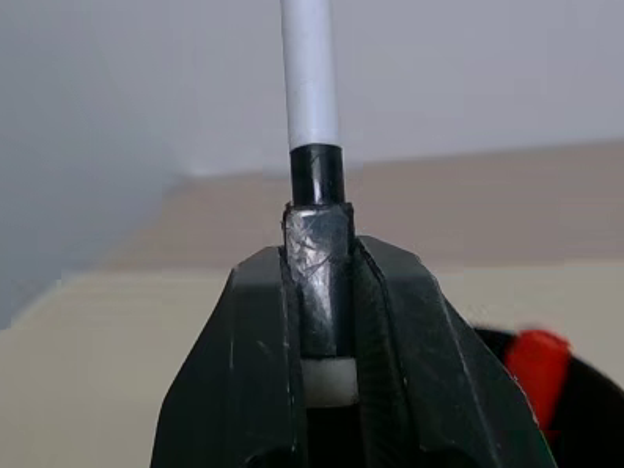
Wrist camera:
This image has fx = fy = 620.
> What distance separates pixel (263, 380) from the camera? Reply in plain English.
Estimated at 6.5cm.
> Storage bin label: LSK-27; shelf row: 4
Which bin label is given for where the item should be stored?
The item should go in the bin labelled LSK-27.
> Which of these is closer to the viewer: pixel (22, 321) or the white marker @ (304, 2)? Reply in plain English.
It's the white marker @ (304, 2).
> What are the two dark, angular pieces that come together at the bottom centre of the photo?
They are the jaws of a gripper.
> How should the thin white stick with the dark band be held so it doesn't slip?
Firmly, around the dark band.
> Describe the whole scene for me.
A dark gripper holds a thin white stick with a black section upright in the middle of the view. Behind it are a pale surface and a plain greyish wall. At the lower right, something red is partly visible against a dark rounded shape.
